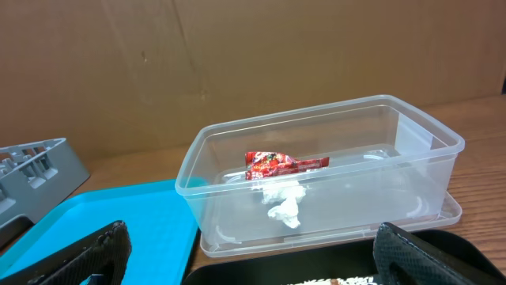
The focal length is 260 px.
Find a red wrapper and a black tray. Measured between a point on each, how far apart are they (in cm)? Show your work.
Red wrapper: pixel (267, 165), depth: about 41.5 cm
Black tray: pixel (343, 261), depth: about 25.3 cm
Difference across the image: about 10.4 cm
Depth difference = 41.5 - 25.3 = 16.2 cm
Total distance = sqrt(difference across the image^2 + depth difference^2) = sqrt(10.4^2 + 16.2^2) = 19.3 cm
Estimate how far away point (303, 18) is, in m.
0.51
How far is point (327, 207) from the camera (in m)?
0.29
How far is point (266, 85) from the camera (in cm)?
57.8
